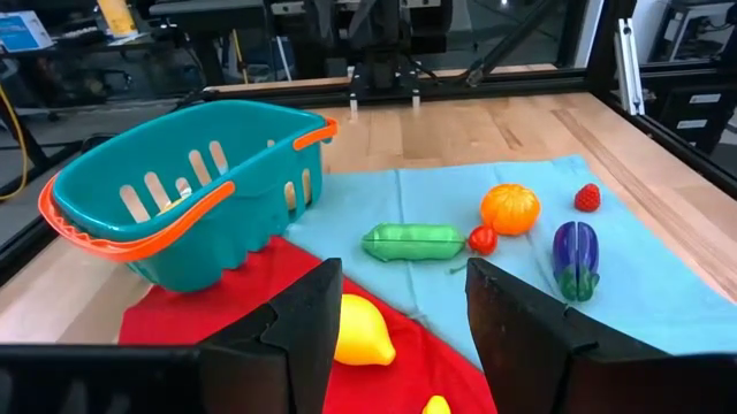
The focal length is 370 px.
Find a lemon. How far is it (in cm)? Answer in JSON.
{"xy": [364, 349], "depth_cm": 23.4}
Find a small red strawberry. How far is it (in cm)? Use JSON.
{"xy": [587, 202], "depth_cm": 35.9}
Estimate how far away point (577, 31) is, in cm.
289.6
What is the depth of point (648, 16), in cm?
261.7
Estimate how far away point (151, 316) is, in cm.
28.7
